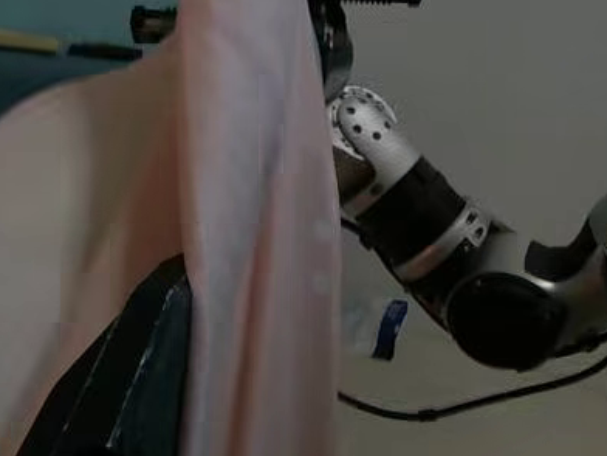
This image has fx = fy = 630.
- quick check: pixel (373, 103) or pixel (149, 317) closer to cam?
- Pixel (149, 317), it seems.
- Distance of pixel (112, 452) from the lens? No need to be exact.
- Close to 69 mm.
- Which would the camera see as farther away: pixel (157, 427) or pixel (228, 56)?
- I'd go with pixel (228, 56).
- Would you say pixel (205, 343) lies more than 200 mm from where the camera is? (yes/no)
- no
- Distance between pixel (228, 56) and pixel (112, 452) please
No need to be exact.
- Best guess: 63 mm.
